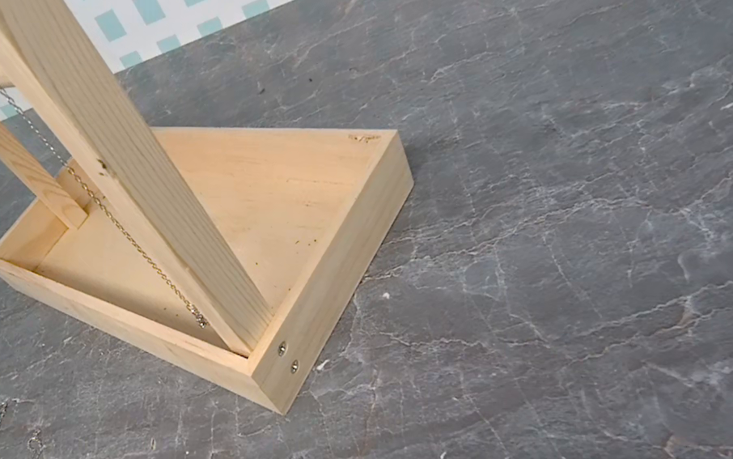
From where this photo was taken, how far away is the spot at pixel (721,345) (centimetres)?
The depth is 22.8 centimetres.
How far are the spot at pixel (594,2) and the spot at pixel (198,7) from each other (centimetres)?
roughly 40.7 centimetres
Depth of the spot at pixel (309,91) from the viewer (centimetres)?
Roughly 44.7 centimetres.
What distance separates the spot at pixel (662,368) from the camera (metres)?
Around 0.228 metres.
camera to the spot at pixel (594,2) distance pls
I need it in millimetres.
About 394 millimetres from the camera.
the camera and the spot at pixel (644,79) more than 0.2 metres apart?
Yes
